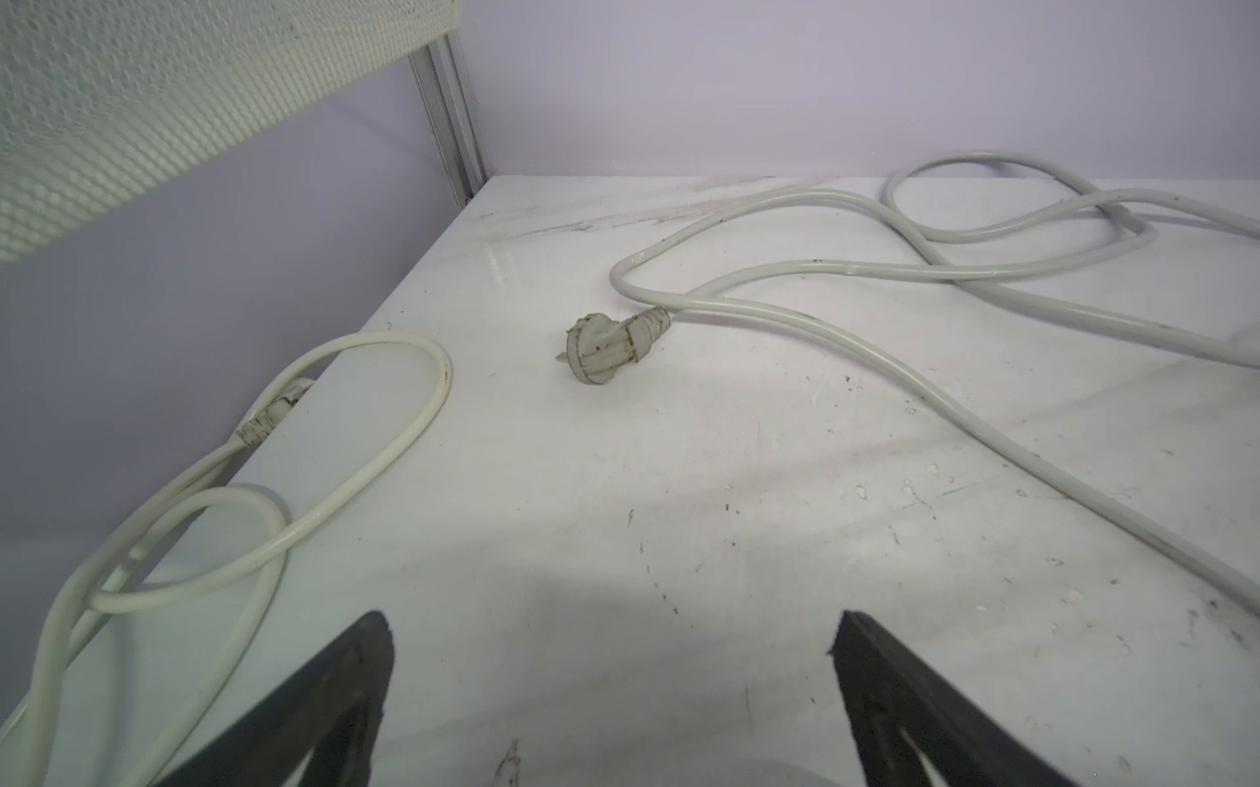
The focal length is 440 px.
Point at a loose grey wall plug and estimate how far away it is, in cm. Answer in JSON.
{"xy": [608, 345], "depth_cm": 21.7}
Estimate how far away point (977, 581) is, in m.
0.159
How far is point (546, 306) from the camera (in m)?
0.289
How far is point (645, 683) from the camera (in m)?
0.149
